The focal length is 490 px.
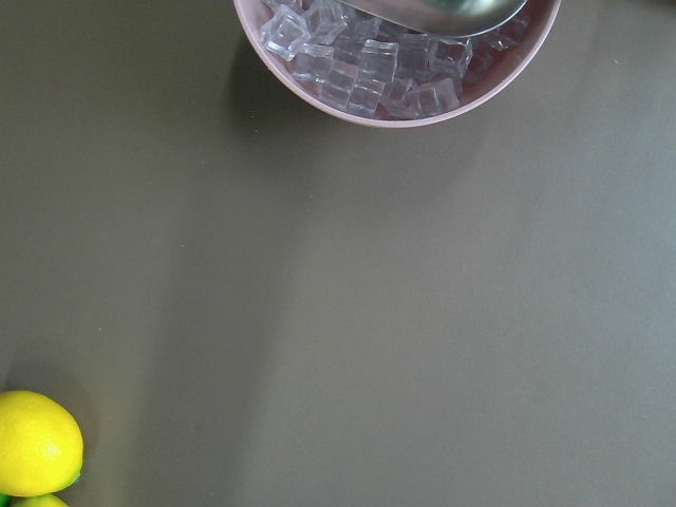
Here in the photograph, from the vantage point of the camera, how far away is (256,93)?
1.257 feet

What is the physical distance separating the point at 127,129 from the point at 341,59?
18.0 centimetres

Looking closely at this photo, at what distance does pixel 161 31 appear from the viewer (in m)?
0.382

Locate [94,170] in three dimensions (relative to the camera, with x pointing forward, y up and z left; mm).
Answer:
(386, 64, 194)

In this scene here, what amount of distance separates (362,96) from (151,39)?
7.15 inches

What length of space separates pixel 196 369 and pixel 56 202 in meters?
0.173

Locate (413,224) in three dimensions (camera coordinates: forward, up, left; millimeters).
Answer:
(386, 22, -59)

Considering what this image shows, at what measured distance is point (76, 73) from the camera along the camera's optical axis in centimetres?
38.3

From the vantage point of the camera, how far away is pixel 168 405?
39.4 centimetres

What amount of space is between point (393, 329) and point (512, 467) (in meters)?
0.148

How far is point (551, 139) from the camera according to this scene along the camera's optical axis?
0.382 m

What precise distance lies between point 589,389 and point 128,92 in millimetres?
435

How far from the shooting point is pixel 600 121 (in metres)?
0.381

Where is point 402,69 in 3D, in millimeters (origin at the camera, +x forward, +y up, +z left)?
(323, 121, -42)

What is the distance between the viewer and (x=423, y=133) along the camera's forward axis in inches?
15.09

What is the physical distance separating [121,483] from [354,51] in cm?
37.9

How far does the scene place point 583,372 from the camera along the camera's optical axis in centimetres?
38.9

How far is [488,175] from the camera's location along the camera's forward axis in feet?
1.260
